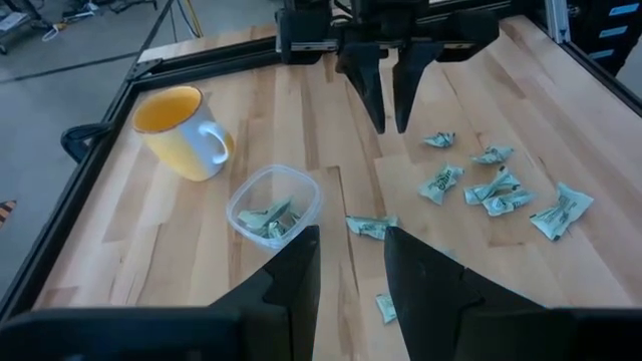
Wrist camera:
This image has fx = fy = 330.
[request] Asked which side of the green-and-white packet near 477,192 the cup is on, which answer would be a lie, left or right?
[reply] right
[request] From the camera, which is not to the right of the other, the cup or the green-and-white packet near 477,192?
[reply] the cup
